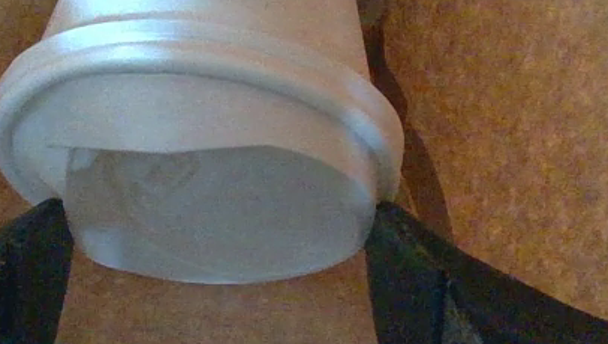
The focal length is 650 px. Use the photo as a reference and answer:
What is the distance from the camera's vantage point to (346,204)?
0.469ft

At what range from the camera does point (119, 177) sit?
0.460 feet

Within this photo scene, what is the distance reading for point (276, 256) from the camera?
0.160 metres

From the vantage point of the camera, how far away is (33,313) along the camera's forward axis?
116 mm

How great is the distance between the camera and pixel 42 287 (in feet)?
0.399

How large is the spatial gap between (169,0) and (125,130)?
0.029m

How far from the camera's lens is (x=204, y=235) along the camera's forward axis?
0.155 m

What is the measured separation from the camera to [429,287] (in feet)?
0.336

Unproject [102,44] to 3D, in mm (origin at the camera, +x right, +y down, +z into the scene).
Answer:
(-39, -24, 120)

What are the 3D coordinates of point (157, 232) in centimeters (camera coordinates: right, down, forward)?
(-3.5, 1.4, 15.4)

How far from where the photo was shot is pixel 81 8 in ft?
0.447

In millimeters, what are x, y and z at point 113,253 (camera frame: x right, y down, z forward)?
(-46, 20, 154)

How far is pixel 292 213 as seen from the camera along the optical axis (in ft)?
0.483
